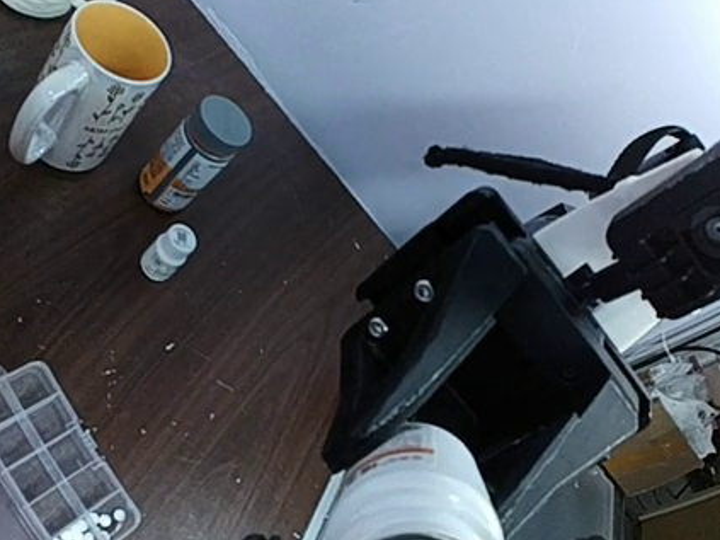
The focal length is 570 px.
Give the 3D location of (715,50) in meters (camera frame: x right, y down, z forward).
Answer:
(0.413, -0.263, 0.549)

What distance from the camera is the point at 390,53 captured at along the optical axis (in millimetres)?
697

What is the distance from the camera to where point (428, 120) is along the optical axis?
723 mm

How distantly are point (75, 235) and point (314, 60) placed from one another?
43.6 cm

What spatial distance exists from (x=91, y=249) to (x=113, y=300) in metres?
0.045

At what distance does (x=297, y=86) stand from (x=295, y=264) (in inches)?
11.76

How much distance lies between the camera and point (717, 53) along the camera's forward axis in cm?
55.0

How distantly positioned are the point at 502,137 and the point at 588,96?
0.399 feet

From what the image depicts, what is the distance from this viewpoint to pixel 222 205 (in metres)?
0.558

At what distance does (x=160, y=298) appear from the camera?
45.6 cm

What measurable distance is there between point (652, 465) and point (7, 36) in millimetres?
1091

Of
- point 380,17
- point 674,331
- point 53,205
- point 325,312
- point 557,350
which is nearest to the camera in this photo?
point 557,350

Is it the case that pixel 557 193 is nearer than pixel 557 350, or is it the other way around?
pixel 557 350

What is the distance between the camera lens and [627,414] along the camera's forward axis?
0.508 ft

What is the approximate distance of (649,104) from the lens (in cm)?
61.2

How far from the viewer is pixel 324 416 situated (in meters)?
0.526

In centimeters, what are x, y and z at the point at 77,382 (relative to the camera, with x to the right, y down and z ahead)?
(-20.1, 7.8, 36.9)

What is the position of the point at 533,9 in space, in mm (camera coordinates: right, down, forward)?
(200, -310, 609)

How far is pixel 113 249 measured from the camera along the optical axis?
17.40 inches

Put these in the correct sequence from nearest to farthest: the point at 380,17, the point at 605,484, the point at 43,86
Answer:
1. the point at 43,86
2. the point at 380,17
3. the point at 605,484

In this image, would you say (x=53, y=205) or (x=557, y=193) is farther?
(x=557, y=193)

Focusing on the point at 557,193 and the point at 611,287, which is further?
the point at 557,193

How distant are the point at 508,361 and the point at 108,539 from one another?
0.982ft
